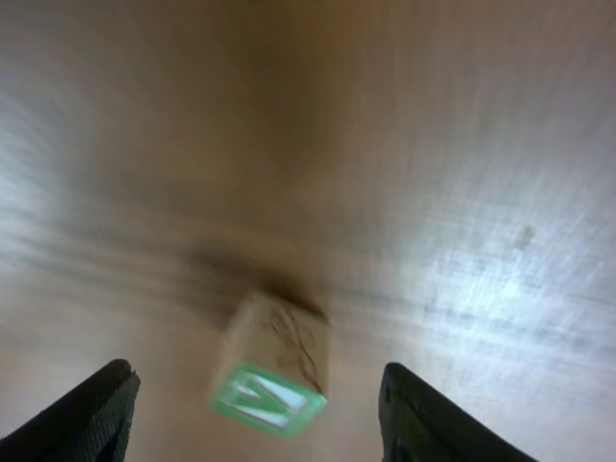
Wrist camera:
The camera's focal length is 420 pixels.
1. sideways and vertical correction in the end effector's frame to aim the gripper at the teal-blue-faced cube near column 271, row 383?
0.5 centimetres to the right; 2.5 centimetres down
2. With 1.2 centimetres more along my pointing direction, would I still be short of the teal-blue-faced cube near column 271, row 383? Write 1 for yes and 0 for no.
1
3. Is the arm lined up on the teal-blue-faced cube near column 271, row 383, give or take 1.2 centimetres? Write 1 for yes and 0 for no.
0
